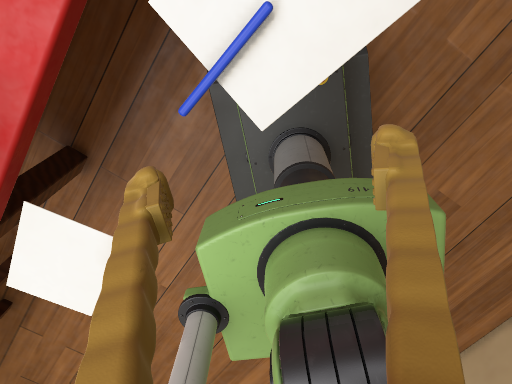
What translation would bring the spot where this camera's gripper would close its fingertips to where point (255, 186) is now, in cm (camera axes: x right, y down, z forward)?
(-0.7, -0.7, 101.2)

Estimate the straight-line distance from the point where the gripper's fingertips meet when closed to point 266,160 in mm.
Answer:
973

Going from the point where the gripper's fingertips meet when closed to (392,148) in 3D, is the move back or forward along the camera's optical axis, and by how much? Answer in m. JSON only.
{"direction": "back", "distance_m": 0.030}

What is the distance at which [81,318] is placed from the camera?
1829 mm

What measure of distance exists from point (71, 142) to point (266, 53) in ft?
3.80

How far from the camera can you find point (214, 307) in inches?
23.78

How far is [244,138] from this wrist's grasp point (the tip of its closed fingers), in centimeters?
96.7

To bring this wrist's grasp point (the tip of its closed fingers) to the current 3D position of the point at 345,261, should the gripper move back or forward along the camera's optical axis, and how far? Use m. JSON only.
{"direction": "forward", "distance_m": 0.278}

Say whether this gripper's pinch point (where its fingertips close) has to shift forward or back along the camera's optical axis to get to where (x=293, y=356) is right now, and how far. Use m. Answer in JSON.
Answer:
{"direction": "forward", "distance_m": 0.193}

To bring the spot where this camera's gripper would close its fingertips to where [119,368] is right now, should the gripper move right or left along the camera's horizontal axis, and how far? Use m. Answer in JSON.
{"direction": "left", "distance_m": 0.033}

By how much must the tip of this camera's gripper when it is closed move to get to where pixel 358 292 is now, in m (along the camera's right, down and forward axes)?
(0.119, 0.133, 0.260)

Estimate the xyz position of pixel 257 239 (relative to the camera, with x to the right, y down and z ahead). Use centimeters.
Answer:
(0.2, 7.3, 54.4)

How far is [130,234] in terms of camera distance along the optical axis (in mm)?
124

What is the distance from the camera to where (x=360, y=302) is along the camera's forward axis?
1.391 feet

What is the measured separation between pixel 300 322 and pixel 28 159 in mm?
1448

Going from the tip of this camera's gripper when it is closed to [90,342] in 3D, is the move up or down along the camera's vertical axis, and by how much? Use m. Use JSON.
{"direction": "down", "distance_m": 0.046}

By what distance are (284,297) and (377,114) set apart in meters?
1.03

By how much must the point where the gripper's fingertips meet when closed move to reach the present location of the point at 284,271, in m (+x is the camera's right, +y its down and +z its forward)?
(0.032, 0.117, 0.299)

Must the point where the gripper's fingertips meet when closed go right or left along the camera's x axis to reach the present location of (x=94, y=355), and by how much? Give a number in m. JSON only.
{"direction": "left", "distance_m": 0.041}

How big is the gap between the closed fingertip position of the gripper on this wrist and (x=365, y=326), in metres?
0.27
